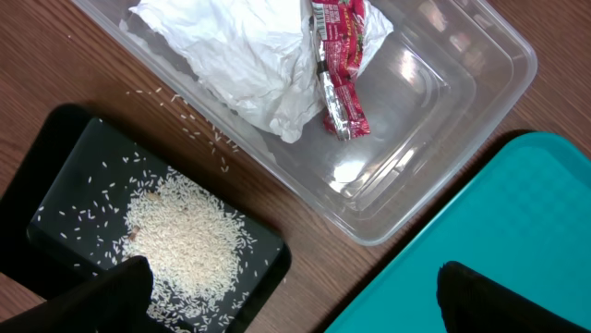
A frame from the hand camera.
Is it a move to the right to line the TCP up with the red-and-white wrapper at <337, 64>?
Yes.
Please estimate the fingertips' distance from the crumpled white napkin at <249, 55>. (Unit: millimetres) Just the number.
231
In the left-right direction, how far is the black tray at <55, 176> from the fingers (millimetres)? Just the number. Use signs: + is right.
-260
Gripper vs the red-and-white wrapper at <337, 64> in the camera picture: move up or move down to point straight at it?
up
